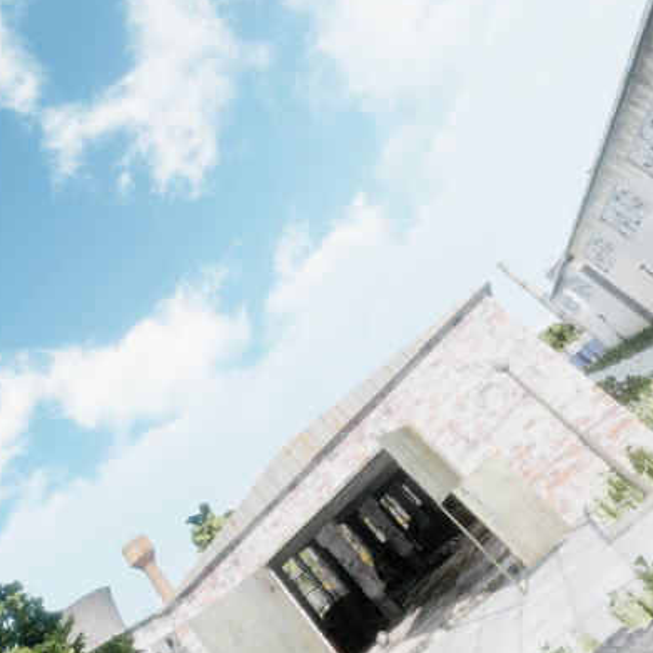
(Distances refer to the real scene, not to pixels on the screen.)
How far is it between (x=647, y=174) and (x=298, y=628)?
24.0m

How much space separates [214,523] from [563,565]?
2218 centimetres

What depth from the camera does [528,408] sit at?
12.7m

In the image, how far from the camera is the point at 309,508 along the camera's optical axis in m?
13.9

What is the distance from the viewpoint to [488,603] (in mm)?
11610

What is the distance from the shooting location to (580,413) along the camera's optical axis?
12354 millimetres

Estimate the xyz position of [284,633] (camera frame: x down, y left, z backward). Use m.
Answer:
(7.71, 1.08, -12.77)

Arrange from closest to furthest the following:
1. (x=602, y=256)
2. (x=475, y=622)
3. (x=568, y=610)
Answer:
(x=568, y=610) < (x=475, y=622) < (x=602, y=256)

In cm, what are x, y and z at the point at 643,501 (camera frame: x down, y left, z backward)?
(310, -545, -977)

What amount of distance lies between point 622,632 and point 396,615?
43.7ft

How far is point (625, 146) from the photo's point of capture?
82.3 ft

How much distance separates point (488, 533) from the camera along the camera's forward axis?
19053mm

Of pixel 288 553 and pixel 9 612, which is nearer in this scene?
pixel 9 612

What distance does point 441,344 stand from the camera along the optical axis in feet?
44.2

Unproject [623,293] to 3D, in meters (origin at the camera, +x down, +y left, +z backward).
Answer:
(-2.27, -22.14, -43.53)

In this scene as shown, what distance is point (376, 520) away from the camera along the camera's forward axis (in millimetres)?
24517

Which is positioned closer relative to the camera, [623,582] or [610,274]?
[623,582]

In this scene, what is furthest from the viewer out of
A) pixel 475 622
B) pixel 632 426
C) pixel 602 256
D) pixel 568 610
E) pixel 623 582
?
pixel 602 256

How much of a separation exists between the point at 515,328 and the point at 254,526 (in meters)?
8.45

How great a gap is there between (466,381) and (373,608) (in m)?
13.0

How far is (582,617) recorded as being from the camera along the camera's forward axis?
24.5 feet

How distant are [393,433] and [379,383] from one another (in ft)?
5.83

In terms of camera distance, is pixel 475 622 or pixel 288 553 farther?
pixel 288 553
